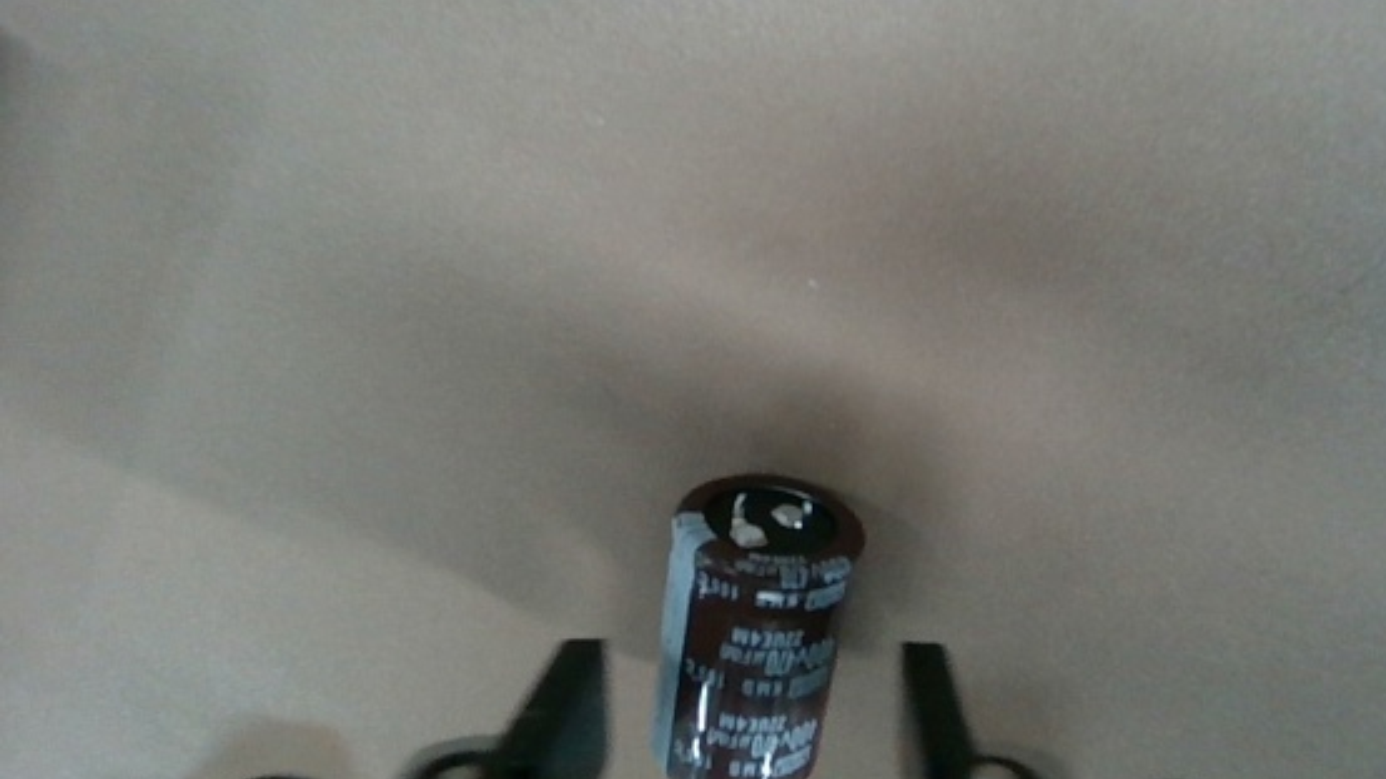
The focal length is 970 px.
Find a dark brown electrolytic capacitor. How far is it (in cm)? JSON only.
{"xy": [758, 637], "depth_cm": 14.4}
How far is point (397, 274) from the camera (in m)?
0.17
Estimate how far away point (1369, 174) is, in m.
0.14
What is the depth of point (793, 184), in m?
0.15
